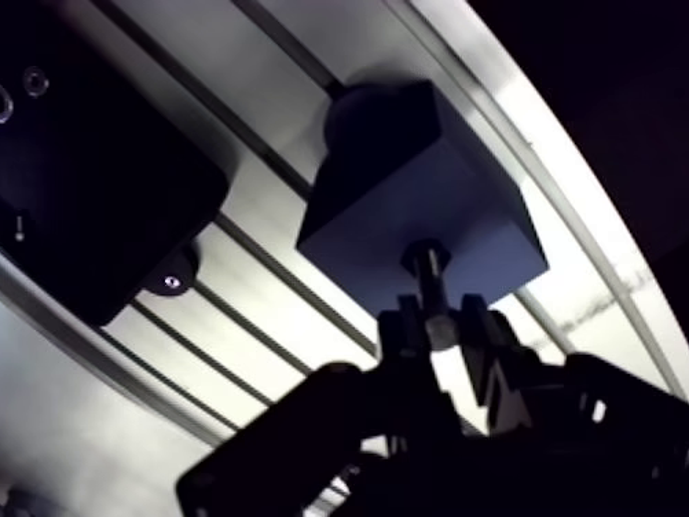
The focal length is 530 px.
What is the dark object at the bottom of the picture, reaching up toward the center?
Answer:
It is your gripper, with its jaws pointing up into the view.
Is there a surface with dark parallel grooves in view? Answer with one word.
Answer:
Yes
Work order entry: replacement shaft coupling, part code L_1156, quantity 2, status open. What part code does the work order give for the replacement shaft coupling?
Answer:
The part code for the replacement shaft coupling is L_1156.
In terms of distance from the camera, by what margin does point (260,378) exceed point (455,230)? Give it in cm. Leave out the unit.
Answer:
16.9
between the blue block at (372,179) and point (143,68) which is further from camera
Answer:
point (143,68)
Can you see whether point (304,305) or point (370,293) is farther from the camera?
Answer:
point (304,305)
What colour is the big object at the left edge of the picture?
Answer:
Black
